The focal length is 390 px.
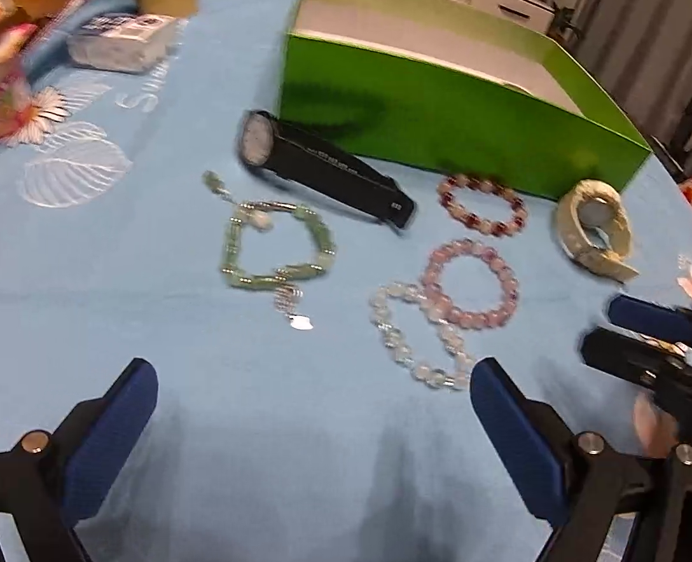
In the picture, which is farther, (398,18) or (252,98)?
(398,18)

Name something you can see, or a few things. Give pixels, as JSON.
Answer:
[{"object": "clear bracelet", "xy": [418, 337]}]

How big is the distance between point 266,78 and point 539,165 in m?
0.21

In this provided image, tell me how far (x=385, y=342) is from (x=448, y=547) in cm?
9.5

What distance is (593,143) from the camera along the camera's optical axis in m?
0.22

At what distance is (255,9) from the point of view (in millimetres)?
356

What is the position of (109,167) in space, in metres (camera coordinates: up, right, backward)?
(0.064, -0.136, -0.188)

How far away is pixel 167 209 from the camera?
0.600 feet

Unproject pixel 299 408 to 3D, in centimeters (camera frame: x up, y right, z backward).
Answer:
(-5.0, -1.8, -14.7)

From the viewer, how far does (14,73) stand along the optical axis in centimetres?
16.2

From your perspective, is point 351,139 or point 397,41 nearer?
point 351,139

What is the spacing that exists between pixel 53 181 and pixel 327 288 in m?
0.17

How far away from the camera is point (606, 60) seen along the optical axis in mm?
1919

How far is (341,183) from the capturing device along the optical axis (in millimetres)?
198

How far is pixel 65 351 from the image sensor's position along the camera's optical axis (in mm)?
131

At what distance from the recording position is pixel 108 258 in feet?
0.52

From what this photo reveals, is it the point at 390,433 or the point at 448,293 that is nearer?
the point at 390,433

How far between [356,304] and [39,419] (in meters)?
0.15
